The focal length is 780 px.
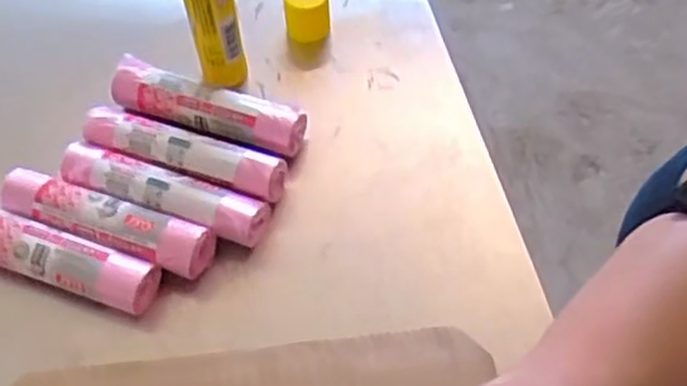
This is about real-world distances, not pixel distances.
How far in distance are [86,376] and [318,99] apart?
0.232 metres

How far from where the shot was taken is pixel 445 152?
1.620ft

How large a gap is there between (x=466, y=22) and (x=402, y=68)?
78.0cm

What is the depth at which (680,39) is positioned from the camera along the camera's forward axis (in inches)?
48.76

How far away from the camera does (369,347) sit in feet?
1.343

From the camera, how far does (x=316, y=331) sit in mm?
417

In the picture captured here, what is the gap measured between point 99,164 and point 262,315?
13.1cm

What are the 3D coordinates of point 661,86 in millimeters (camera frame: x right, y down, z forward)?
(469, -154, 1164)

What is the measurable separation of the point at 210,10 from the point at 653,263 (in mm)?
307

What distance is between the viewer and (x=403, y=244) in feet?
1.478

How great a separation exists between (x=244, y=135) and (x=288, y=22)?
0.104 meters

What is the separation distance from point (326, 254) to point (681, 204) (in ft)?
0.693

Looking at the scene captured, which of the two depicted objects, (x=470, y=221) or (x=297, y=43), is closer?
(x=470, y=221)

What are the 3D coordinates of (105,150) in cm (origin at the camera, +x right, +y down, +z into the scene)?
(-14.0, -2.3, 47.2)

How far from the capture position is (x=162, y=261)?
1.417 feet

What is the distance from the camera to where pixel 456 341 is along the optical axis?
0.409 meters

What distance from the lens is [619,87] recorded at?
1.172 m

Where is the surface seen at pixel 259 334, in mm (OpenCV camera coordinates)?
(-45, 78, 419)

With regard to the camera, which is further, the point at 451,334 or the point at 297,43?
the point at 297,43

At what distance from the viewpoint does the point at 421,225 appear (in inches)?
18.03

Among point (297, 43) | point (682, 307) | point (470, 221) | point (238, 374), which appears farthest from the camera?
point (297, 43)

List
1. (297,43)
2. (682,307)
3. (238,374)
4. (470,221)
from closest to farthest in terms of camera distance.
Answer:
(682,307), (238,374), (470,221), (297,43)

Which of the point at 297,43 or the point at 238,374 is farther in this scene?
the point at 297,43
